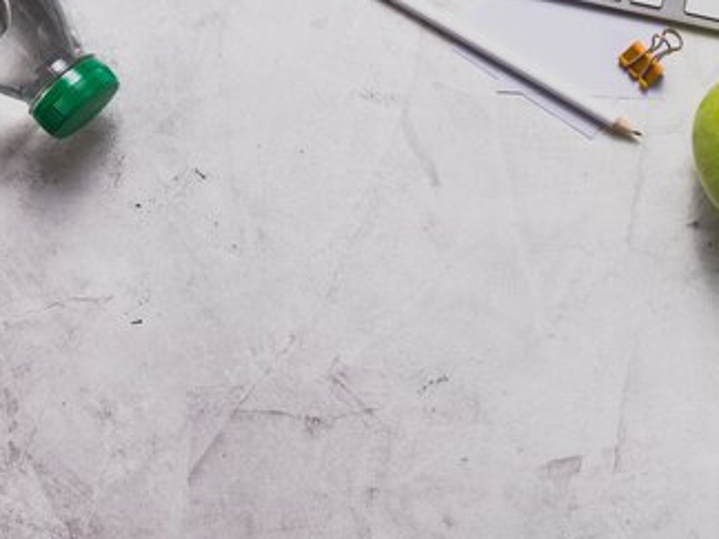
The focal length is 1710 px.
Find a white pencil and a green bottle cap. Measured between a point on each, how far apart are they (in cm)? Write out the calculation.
White pencil: pixel (500, 56), depth: about 80.0 cm
Green bottle cap: pixel (76, 98), depth: about 77.2 cm
Offset in the image plane: about 19.2 cm
Depth offset = 80.0 - 77.2 = 2.8 cm
Straight-line distance = sqrt(offset in the image plane^2 + depth offset^2) = sqrt(19.2^2 + 2.8^2) = 19.4 cm
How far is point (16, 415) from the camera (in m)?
0.804
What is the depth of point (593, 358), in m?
0.805
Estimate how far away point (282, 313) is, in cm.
80.5
